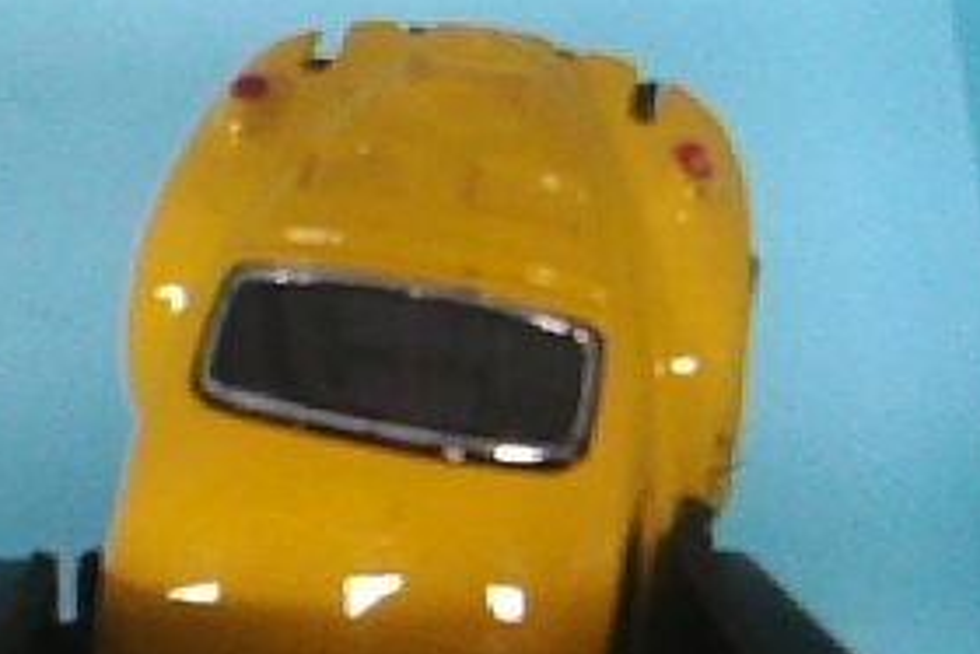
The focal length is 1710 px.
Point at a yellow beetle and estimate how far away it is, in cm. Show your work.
Position in the image: (442, 306)
Edge pixels: (103, 586), (635, 647)
Apparent size = √((635 − 103)² + (647 − 586)²) = 535 px
Physical size ≈ 3.4 cm
Distance = focal length × physical size ÷ apparent size = 1710 × 3.4 ÷ 535 = 10.9 cm
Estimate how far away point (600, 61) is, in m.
0.124
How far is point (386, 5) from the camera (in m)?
0.272
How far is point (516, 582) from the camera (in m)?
0.104
